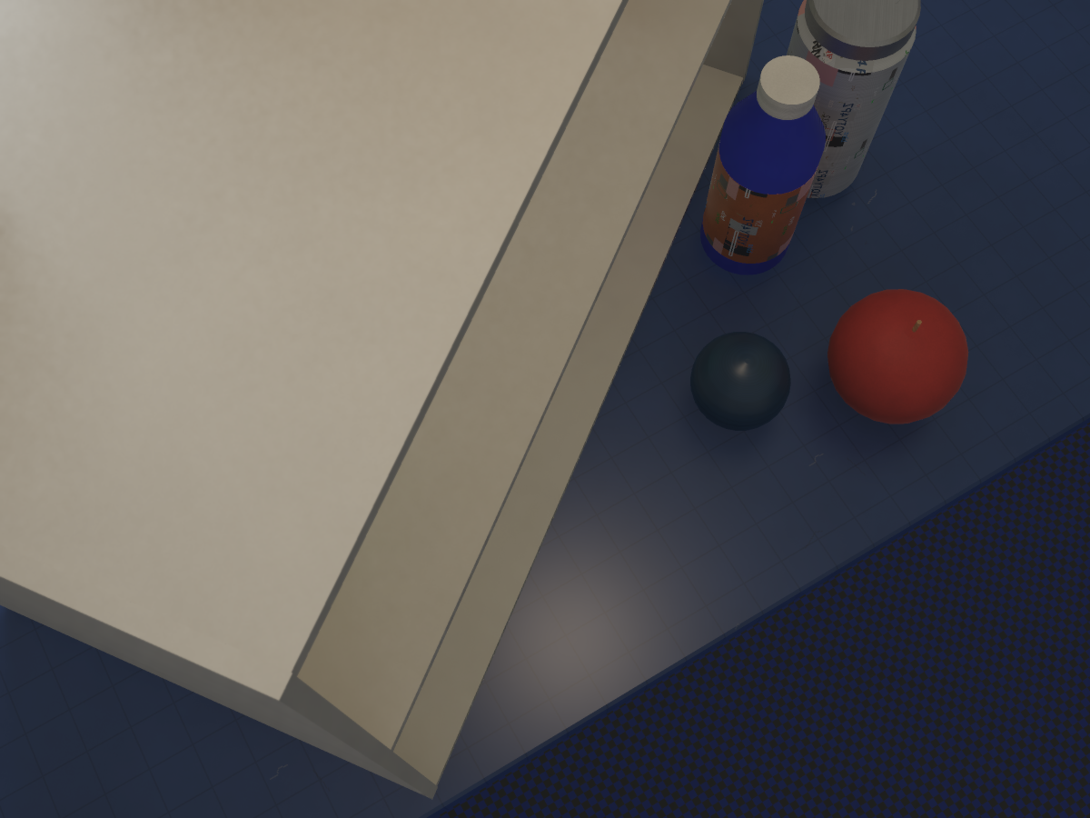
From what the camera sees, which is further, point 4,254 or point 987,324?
point 987,324

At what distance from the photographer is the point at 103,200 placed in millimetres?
332

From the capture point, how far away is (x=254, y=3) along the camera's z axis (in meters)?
0.356

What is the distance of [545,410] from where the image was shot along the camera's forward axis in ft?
1.663

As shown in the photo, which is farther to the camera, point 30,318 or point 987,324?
point 987,324

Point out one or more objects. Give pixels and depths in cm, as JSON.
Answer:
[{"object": "ball", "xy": [740, 381], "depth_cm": 65.5}]

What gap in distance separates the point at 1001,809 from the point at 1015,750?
7.5 centimetres

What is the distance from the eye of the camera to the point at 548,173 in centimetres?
54.7

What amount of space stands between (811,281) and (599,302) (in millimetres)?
133

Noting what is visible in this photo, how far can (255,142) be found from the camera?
13.31 inches

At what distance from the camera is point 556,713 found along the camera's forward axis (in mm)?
643

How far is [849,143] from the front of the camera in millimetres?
698

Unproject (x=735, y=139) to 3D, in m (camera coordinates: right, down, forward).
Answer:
(0.102, -0.144, 0.638)

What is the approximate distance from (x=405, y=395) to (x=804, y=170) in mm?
393

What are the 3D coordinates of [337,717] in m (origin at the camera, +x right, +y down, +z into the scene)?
(-0.060, 0.089, 0.345)

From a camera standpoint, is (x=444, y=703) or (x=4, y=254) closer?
(x=4, y=254)

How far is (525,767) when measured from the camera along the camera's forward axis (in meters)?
1.473

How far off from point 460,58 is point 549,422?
367 mm
